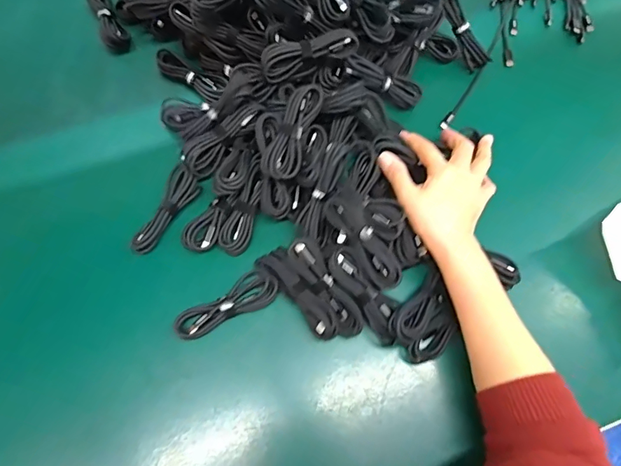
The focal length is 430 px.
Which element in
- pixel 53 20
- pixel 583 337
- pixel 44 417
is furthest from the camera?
pixel 53 20

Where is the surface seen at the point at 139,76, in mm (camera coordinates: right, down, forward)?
(-232, -213, 571)

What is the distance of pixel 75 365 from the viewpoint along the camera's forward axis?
45.1cm

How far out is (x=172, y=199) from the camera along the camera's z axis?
19.04 inches

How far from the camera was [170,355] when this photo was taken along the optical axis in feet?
1.519

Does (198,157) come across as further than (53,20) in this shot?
No

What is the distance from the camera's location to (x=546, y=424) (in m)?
0.341

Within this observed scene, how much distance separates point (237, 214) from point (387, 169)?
174mm

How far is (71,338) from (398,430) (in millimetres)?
360

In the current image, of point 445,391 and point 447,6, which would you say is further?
point 447,6

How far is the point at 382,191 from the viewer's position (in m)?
0.498

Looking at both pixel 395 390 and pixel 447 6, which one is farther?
pixel 447 6

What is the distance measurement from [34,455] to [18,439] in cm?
2.3

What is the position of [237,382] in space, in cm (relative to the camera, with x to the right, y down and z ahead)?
(-7.8, 15.9, 45.2)

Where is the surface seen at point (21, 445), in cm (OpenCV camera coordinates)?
(-28.9, 21.2, 41.6)

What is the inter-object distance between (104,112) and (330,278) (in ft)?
1.202

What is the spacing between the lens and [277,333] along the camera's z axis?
0.463m

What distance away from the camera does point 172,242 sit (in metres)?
0.493

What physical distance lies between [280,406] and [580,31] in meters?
0.632

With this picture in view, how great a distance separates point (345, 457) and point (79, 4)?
688 millimetres

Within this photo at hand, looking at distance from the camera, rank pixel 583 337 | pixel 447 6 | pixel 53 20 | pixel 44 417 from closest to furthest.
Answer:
pixel 44 417 < pixel 583 337 < pixel 447 6 < pixel 53 20

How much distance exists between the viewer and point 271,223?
19.62 inches

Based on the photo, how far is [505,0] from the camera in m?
0.629
